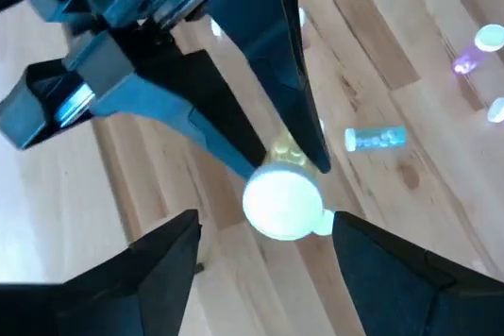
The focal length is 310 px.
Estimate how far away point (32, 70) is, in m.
0.136
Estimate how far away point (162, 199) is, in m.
0.403
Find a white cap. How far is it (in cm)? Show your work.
Position in the image: (491, 41)
Edge pixels: (481, 28), (501, 48)
Apparent size = sqrt((501 - 481)**2 + (48 - 28)**2) = 28 px
True size ~ 2.8 cm
Depth = focal length * true size / apparent size = 310 * 2.8 / 28 = 31.0 cm
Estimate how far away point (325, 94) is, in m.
0.387
